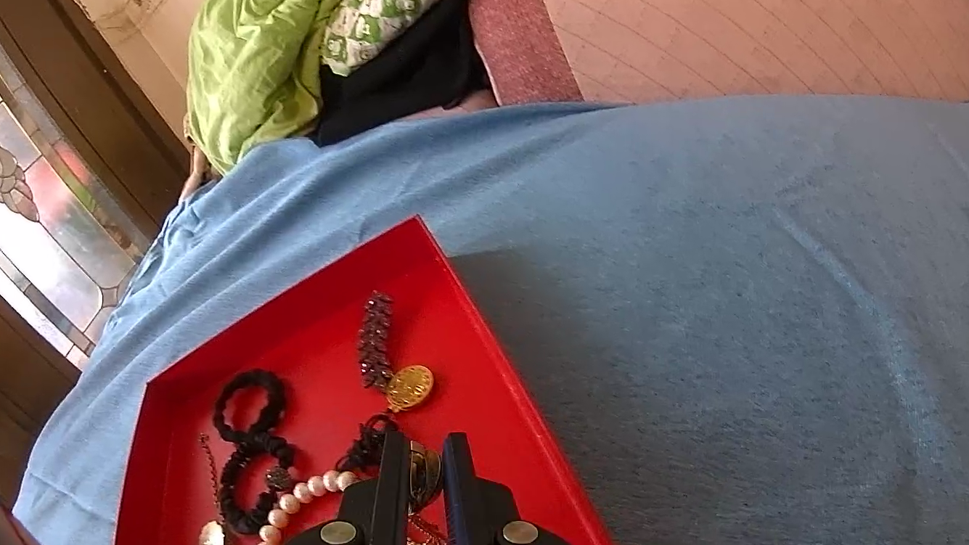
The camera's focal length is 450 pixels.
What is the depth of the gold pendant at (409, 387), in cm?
22.5
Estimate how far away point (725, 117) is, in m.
0.254
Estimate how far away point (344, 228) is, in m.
0.362
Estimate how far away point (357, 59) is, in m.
0.468
